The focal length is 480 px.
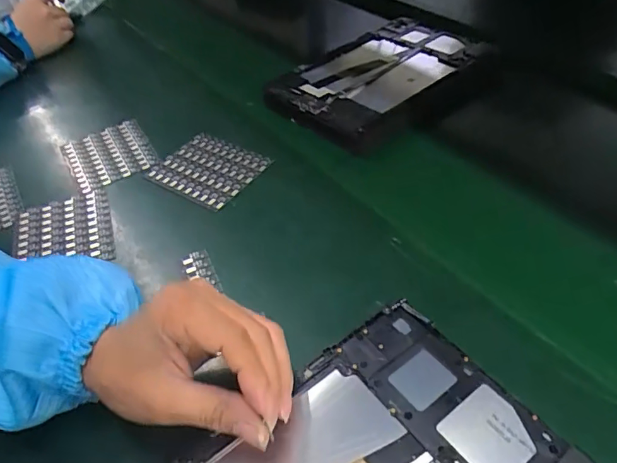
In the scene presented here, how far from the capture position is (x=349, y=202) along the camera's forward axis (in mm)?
426

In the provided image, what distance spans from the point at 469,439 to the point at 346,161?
0.293 metres

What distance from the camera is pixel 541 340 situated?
318 mm

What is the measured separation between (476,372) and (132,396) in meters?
0.195

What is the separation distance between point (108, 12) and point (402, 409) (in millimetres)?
801

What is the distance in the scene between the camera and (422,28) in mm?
701

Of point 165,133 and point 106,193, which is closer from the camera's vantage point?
point 106,193

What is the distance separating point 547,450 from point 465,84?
44.5cm

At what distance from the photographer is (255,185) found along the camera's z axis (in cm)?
45.6

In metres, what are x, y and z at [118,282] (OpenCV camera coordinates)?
(-0.128, 0.035, 0.326)

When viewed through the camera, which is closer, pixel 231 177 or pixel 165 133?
pixel 231 177

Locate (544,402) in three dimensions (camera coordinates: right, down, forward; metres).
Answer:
(0.143, 0.103, 0.293)

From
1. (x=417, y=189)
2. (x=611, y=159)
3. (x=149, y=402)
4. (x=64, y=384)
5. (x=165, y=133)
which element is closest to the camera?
(x=149, y=402)

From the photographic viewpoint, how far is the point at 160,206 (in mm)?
458

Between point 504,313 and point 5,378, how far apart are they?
309mm

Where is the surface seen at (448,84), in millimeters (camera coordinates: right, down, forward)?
(166, -174, 574)

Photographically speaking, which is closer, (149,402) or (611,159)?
(149,402)

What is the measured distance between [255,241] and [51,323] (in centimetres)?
16.9

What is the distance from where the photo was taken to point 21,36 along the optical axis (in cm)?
65.7

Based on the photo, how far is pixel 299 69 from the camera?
2.013 ft

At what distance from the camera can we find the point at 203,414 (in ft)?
0.786

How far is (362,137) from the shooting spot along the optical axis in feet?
1.645

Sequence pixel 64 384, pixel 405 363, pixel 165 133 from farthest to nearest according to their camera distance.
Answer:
pixel 165 133
pixel 405 363
pixel 64 384
